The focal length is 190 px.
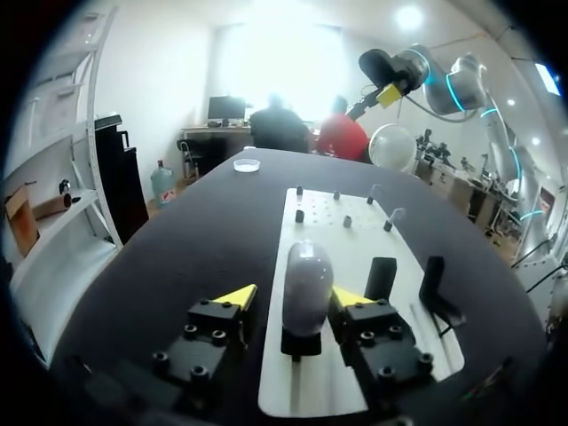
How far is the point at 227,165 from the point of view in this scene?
1.425 ft

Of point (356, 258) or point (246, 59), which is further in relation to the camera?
point (246, 59)

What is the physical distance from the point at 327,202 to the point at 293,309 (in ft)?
0.724

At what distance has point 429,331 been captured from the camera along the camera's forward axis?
9.9 cm

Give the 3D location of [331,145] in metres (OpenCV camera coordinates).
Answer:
(0.359, -0.662, 1.604)

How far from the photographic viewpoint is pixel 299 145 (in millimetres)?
1439

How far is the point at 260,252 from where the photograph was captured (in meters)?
0.180

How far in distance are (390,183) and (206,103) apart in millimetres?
2905

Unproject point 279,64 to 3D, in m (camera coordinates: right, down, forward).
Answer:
(-0.192, -2.204, 2.025)

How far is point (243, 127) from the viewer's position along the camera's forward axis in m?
1.919

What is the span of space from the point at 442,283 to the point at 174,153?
2.572 meters

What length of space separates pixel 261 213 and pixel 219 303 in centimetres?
17.3

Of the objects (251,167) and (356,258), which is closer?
(356,258)

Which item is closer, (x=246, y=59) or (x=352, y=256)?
(x=352, y=256)

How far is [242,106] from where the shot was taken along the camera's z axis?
212.4cm

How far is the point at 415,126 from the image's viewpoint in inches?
86.21

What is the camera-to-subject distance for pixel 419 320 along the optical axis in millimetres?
110
